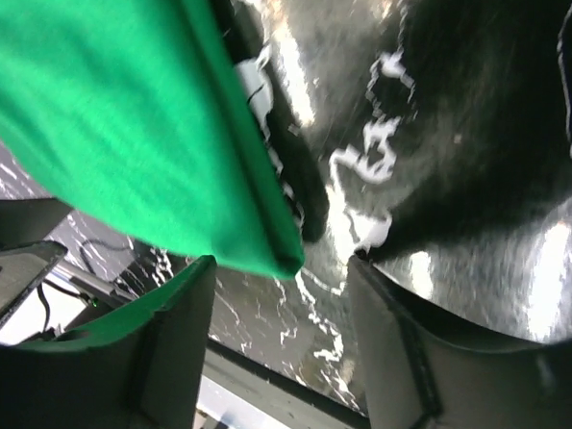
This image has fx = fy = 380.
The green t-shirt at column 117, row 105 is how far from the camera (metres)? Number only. 0.130
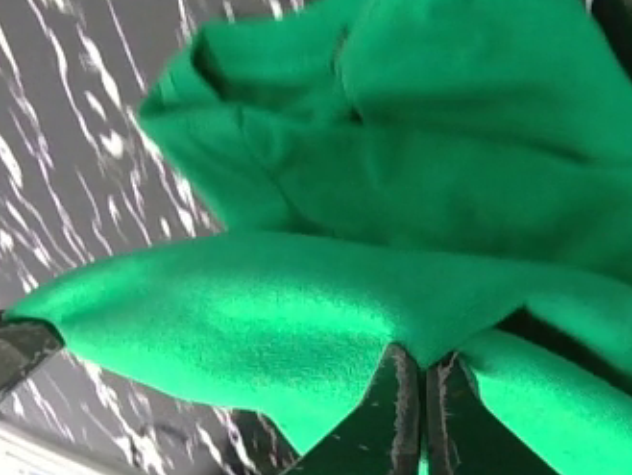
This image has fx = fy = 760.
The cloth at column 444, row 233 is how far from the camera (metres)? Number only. 0.265
